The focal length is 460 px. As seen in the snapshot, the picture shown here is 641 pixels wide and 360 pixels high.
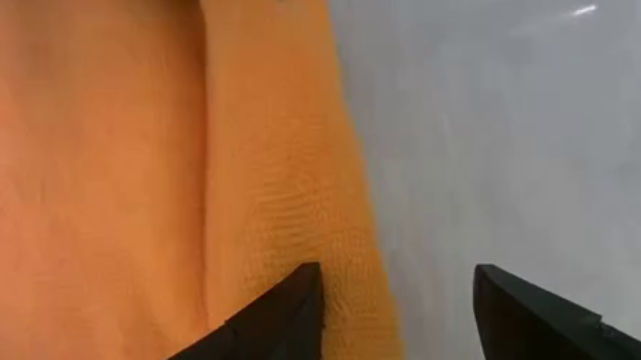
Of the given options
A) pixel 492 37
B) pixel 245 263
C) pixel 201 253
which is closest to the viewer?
pixel 245 263

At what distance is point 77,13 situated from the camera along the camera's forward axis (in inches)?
6.26

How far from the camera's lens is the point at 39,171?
5.71 inches

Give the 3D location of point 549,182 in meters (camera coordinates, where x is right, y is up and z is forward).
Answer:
(0.076, -0.001, 0.147)

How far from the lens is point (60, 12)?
6.26 inches

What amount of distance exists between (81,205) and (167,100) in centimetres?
4.1

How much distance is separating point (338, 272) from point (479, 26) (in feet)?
0.351

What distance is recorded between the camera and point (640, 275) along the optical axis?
138 mm

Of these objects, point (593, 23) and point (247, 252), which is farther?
point (593, 23)

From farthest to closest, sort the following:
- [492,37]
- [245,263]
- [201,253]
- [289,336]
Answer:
[492,37] > [201,253] > [245,263] > [289,336]

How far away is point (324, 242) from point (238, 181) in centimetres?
2.8

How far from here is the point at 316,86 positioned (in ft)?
0.434

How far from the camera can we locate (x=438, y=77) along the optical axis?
159 millimetres

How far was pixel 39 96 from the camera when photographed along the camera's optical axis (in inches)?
5.98

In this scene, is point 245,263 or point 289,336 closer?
point 289,336

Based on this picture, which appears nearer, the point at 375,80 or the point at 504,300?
the point at 504,300

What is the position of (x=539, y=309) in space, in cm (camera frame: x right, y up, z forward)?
(3.8, -2.3, 7.6)

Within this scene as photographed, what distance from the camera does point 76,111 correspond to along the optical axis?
151 millimetres

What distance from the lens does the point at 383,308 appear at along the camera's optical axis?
114 millimetres

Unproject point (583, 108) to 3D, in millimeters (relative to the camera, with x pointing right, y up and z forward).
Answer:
(92, 25, 155)

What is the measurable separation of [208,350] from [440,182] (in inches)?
3.96

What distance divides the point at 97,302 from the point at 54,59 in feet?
0.258
